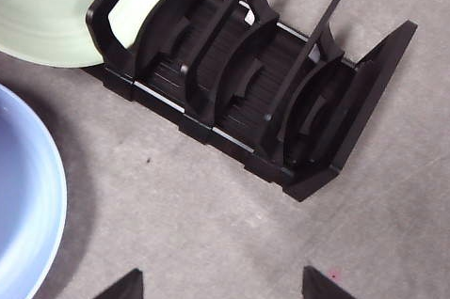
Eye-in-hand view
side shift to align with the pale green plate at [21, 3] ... Left: 0.13 metres
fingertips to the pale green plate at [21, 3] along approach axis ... 0.19 metres
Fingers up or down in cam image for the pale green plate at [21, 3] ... Up
